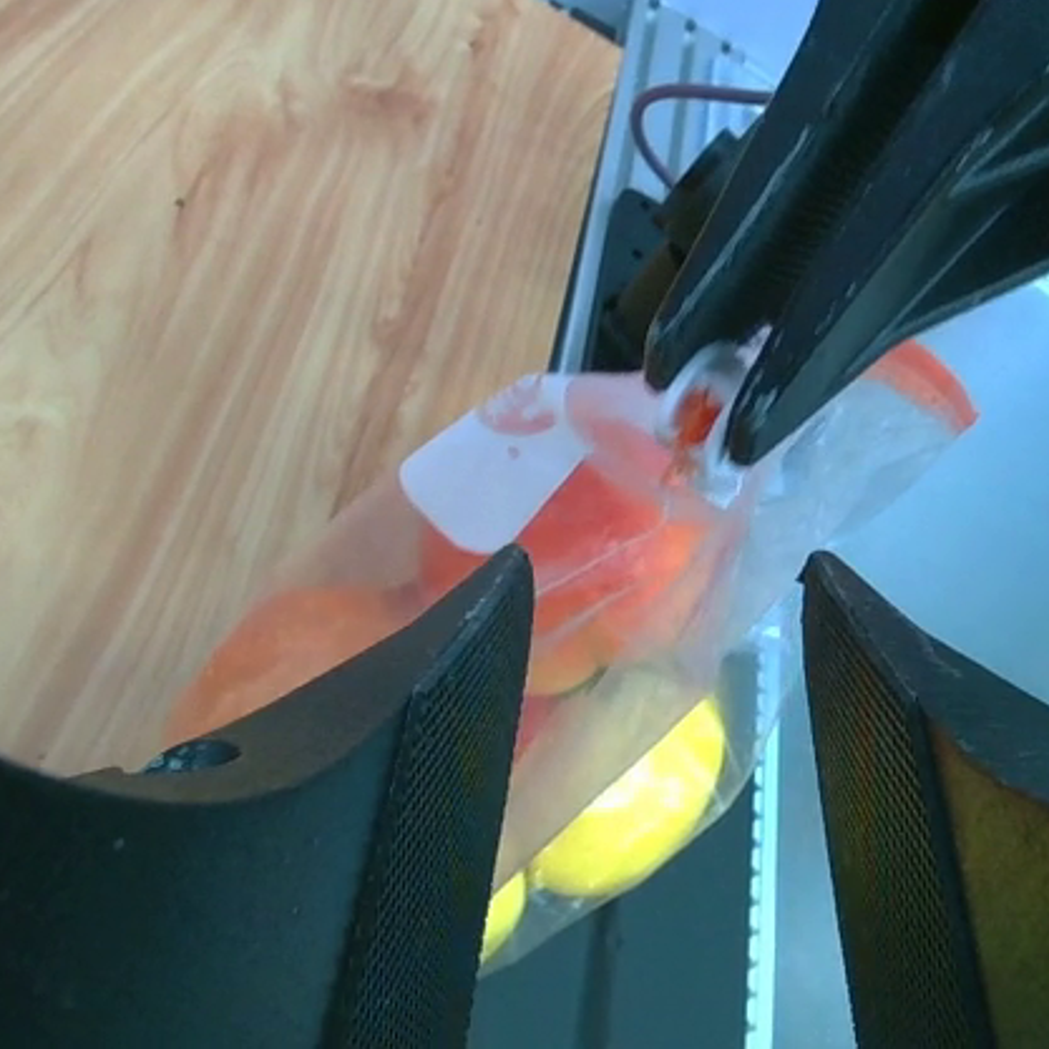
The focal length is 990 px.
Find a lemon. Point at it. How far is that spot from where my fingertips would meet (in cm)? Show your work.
Where the fingertips would meet: pixel (663, 588), depth: about 14.9 cm
Lemon: pixel (645, 816), depth: about 30.8 cm
Ahead = object depth - fingertip depth = 30.8 - 14.9 = 15.9 cm
Right of the fingertips: about -0.7 cm
Down from the fingertips: about 9.4 cm
Distance = sqrt(ahead^2 + right^2 + down^2) = sqrt(15.9^2 + (-0.7)^2 + 9.4^2) = 18.5 cm
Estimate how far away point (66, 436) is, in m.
0.33
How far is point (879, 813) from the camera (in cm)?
9.7
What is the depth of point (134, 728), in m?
0.30
